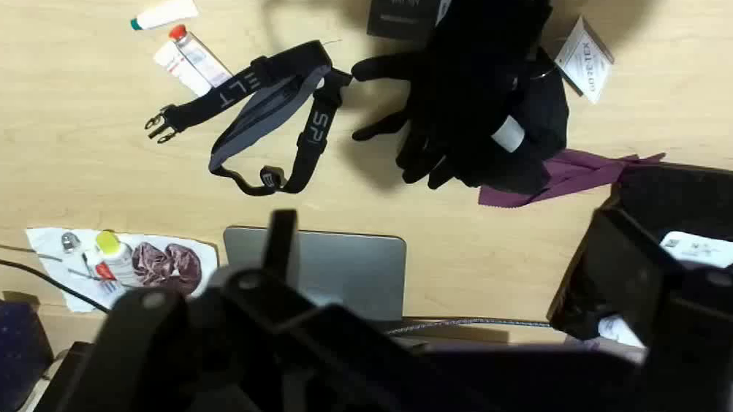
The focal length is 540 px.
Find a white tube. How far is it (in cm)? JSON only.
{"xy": [178, 9], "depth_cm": 53.1}
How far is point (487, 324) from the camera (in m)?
0.778
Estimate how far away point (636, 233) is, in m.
0.140
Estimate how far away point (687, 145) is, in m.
0.565
